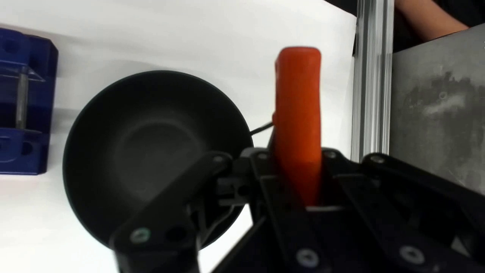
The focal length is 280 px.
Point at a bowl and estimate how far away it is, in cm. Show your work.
Position in the image: (95, 114)
Opposite edges: (66, 194), (218, 89)
Apparent span = sqrt((218 - 66)**2 + (194 - 89)**2) = 185 px
Real span ~ 16.1 cm
Depth = focal length * real span / apparent span = 280 * 16.1 / 185 = 24.4 cm
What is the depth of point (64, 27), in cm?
28.4
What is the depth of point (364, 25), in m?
0.41
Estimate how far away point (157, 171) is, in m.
0.30
